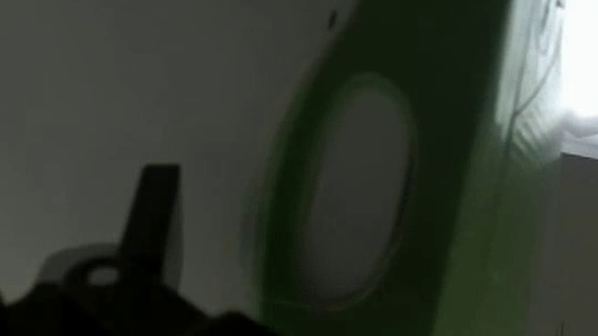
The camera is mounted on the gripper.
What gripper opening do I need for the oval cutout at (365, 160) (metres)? 0.017 m
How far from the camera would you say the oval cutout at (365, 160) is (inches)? 6.2 in
